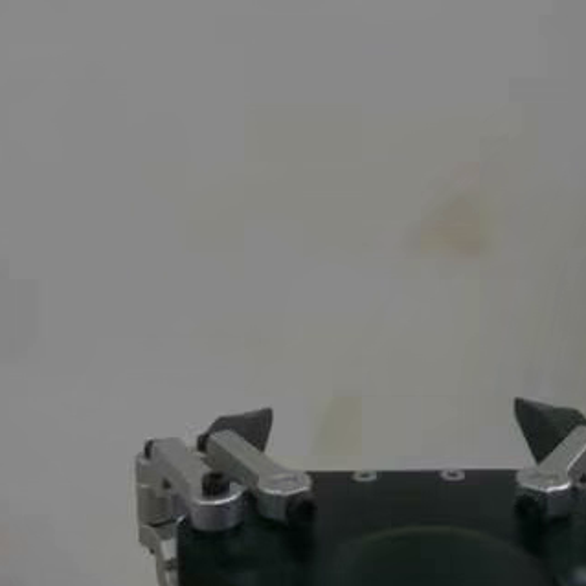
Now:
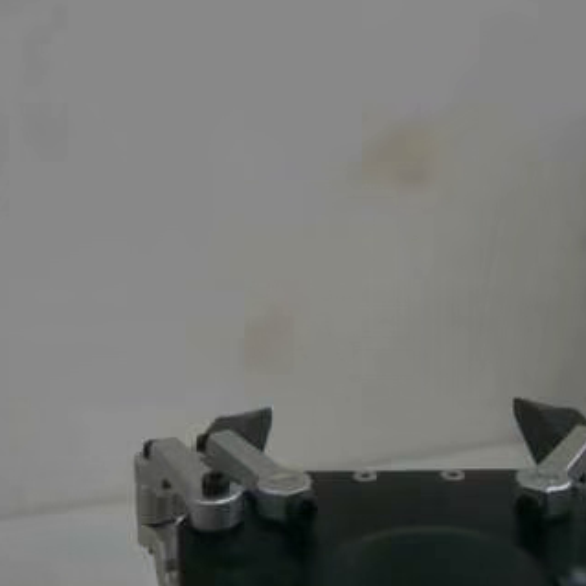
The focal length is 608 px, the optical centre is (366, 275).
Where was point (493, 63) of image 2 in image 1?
[542, 121]
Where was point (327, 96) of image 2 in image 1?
[376, 176]
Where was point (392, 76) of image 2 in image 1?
[439, 148]
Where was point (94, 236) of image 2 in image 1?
[165, 337]
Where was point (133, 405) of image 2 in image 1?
hidden
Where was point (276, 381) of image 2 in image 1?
[351, 466]
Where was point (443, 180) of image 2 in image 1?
[503, 246]
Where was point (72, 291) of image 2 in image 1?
[148, 392]
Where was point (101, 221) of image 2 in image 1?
[170, 322]
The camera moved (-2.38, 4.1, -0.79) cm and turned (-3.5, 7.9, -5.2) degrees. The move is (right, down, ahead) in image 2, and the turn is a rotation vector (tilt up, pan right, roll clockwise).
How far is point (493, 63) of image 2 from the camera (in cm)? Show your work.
Match in image 1: (542, 121)
Lens distortion: small
Corrected for the turn = (542, 121) rotated by (3.5, -7.9, 5.2) degrees = (471, 99)
Shift in y = 99 − 63 = 36 px
Pixels from centre = 99 − 275 = -176 px
Depth = (focal length × move down − pixels from centre × move ahead) ÷ shift = (608 × 4.1 − (-176) × (-0.79)) ÷ 36 = (2492.8 − 139.04) ÷ 36 = 2353.76 ÷ 36 = 65.4 cm
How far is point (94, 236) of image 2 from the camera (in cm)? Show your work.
Match in image 1: (165, 337)
Lens distortion: small
Corrected for the turn = (165, 337) rotated by (3.5, -7.9, 5.2) degrees = (64, 279)
Shift in y = 279 − 236 = 43 px
Pixels from centre = 279 − 275 = 4 px
Depth = (focal length × move down − pixels from centre × move ahead) ÷ shift = (608 × 4.1 − 4 × (-0.79)) ÷ 43 = (2492.8 − (-3.16)) ÷ 43 = 2495.96 ÷ 43 = 58.0 cm
